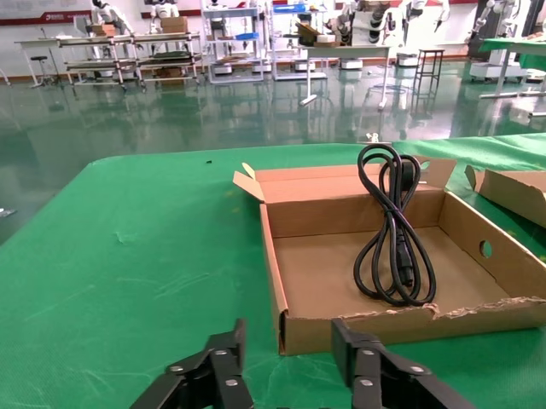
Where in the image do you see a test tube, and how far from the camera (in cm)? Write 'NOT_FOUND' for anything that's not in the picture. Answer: NOT_FOUND
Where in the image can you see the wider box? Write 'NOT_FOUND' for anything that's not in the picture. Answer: (511,192)
